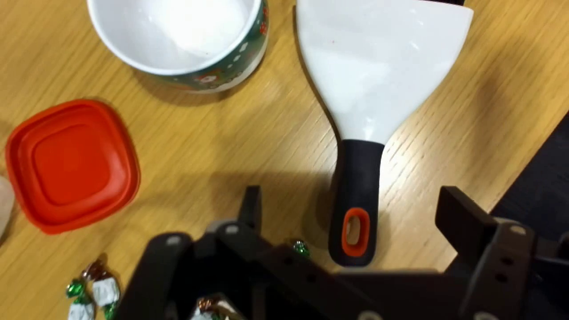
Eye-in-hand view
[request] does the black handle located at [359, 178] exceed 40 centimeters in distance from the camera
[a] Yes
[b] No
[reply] b
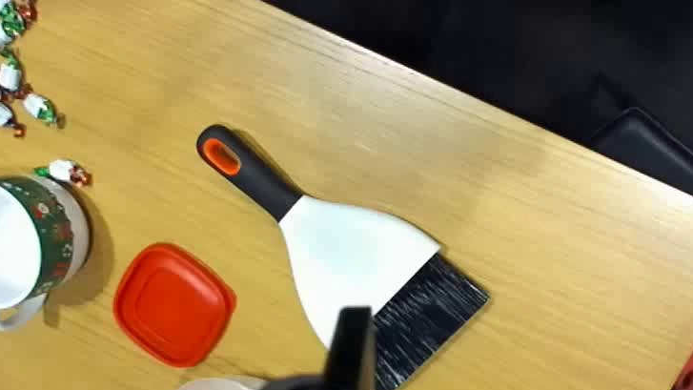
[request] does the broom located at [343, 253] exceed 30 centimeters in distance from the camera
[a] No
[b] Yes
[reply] b
